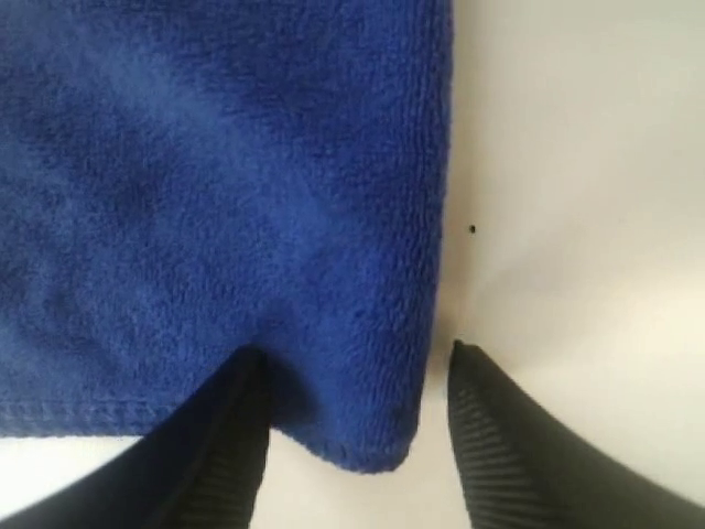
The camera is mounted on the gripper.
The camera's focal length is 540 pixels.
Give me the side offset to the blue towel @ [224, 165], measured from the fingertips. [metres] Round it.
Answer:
left by 0.03 m
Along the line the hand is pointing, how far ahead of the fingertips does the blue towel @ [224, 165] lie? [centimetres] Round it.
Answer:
1 cm
